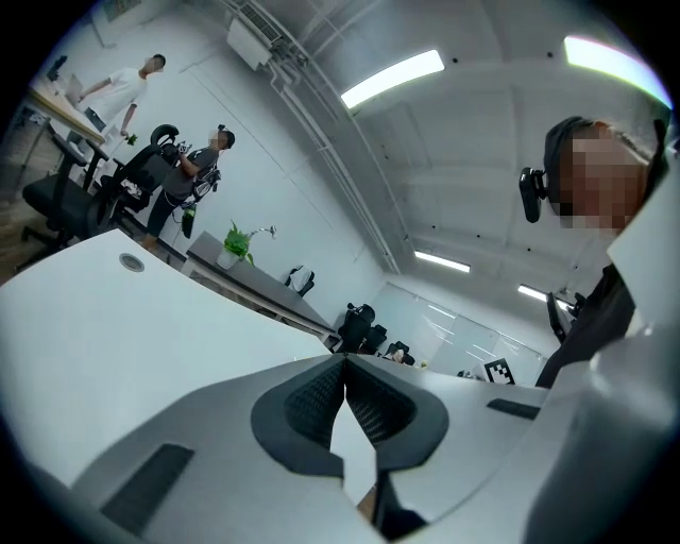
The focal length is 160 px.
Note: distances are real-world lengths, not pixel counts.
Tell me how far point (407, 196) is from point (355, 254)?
1.951 meters

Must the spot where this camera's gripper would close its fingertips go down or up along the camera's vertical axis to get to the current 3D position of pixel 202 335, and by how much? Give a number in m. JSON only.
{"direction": "down", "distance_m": 0.073}

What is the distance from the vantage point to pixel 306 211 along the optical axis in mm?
3034

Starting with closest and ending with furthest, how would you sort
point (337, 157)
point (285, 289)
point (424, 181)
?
point (285, 289) → point (337, 157) → point (424, 181)

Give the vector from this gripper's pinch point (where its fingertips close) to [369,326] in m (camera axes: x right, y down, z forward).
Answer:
(0.288, 0.511, 1.580)

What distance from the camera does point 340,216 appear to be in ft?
11.705

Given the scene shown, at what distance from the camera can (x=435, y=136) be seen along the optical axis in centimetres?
195.6

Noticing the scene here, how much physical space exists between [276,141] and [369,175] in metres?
2.013

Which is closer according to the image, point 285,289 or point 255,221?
point 285,289

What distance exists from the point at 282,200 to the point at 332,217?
115.4cm

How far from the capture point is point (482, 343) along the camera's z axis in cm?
276.5

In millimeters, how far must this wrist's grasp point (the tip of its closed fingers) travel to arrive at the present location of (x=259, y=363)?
342

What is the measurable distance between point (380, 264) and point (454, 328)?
107.88 inches

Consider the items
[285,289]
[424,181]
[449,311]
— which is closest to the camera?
[285,289]

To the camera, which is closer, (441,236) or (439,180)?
(439,180)

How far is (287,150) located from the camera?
94.89 inches

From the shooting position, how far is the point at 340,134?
253.6cm

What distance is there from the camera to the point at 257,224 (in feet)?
8.328

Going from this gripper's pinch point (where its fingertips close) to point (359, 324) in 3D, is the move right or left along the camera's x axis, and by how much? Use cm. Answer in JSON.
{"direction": "right", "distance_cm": 19.0}

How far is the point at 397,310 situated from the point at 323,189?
361.4 cm

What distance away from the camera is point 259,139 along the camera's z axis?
2.067m

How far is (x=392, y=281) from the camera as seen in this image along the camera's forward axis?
491.6 centimetres

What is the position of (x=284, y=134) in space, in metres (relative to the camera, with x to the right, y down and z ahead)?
(-1.039, -2.535, 2.264)

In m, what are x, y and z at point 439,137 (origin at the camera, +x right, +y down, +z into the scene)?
(1.599, -2.264, 1.927)

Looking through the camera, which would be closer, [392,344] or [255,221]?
[255,221]

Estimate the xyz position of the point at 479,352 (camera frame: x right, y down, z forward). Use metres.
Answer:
(3.048, 1.716, 2.719)

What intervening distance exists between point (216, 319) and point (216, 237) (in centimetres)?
259.4
